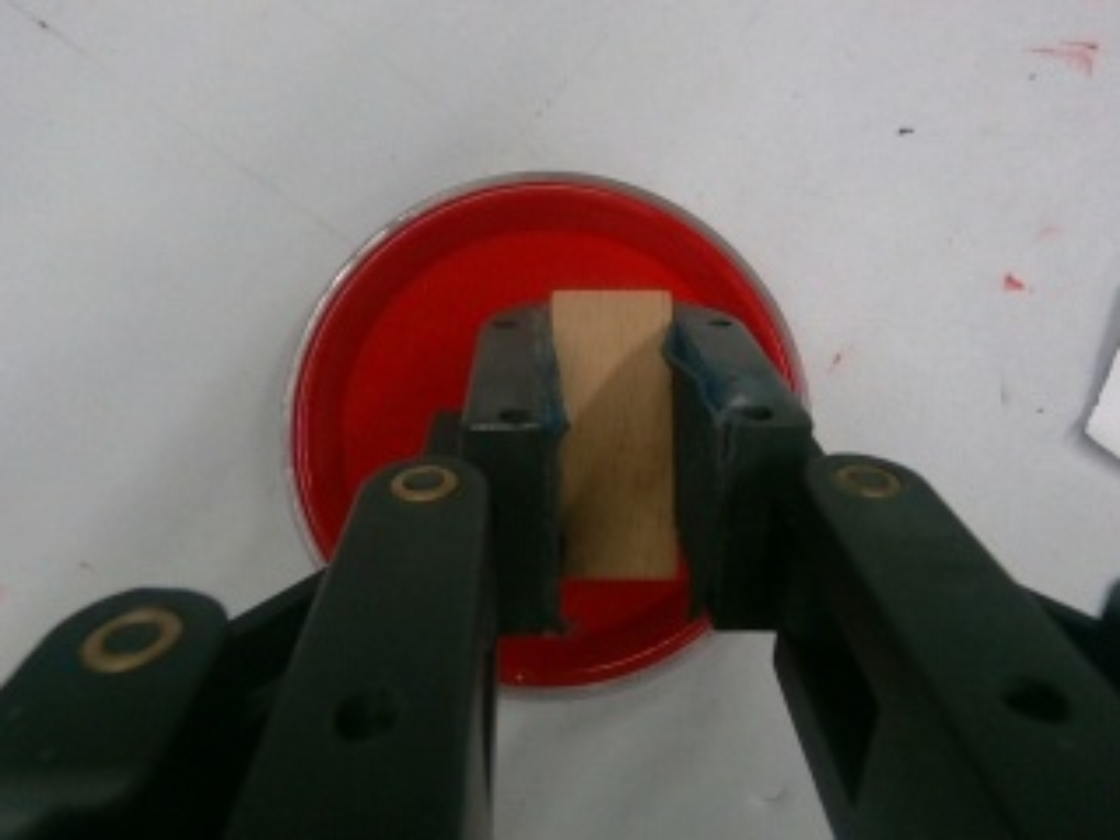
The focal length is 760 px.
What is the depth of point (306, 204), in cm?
13.0
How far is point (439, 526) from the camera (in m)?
0.070
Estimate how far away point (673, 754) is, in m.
0.125
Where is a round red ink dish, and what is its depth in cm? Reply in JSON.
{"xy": [519, 236], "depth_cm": 11.7}
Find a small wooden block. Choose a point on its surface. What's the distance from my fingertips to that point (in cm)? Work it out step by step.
Where the fingertips would meet: pixel (601, 387), depth ≈ 10.8 cm
Small wooden block: pixel (610, 323), depth ≈ 10.0 cm
Ahead = object depth − fingertip depth = 10.0 − 10.8 = -0.8 cm
Right of the fingertips ≈ 0.1 cm
Down from the fingertips ≈ -0.8 cm
Straight-line distance = √(ahead² + right² + down²) = √((-0.8)² + 0.1² + (-0.8)²) = 1.1 cm
